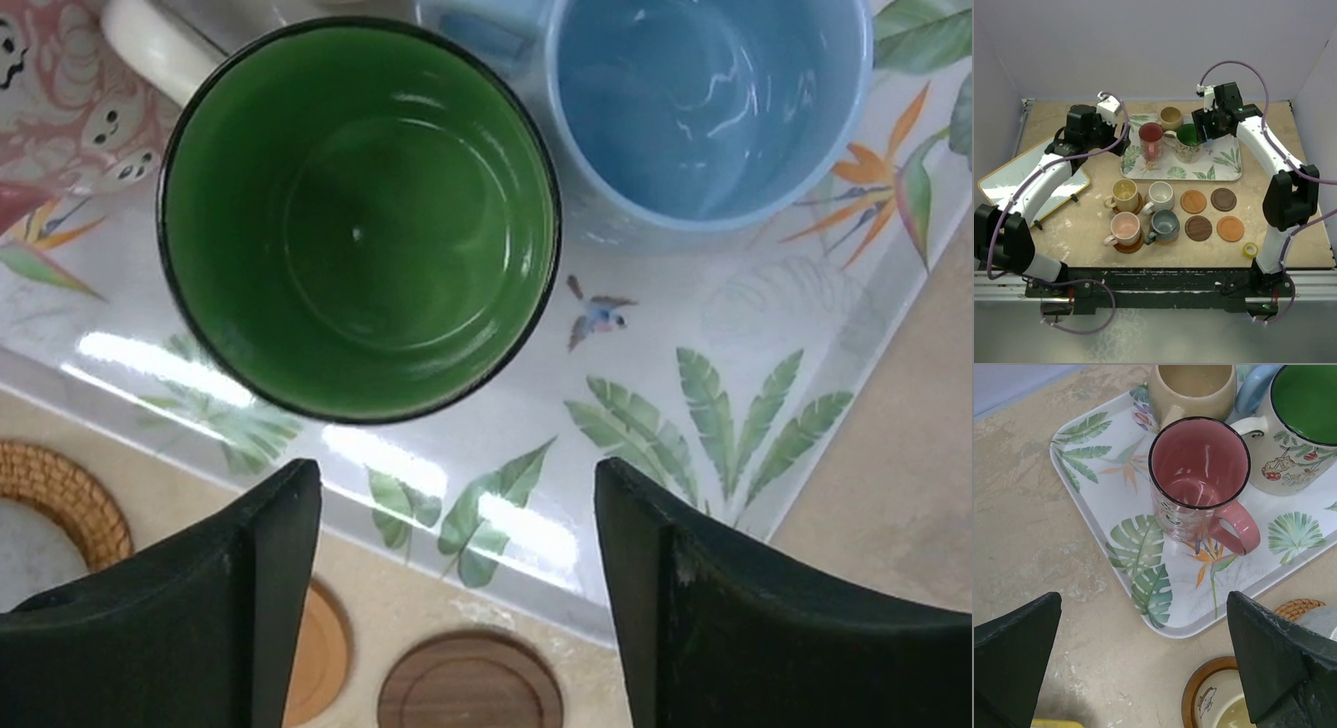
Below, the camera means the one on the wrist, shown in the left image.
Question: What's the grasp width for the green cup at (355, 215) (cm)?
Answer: 10.0

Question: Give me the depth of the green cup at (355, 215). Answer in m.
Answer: 0.266

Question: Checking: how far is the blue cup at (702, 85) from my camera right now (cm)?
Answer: 25.9

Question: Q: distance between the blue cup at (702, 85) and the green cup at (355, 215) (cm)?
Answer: 14.2

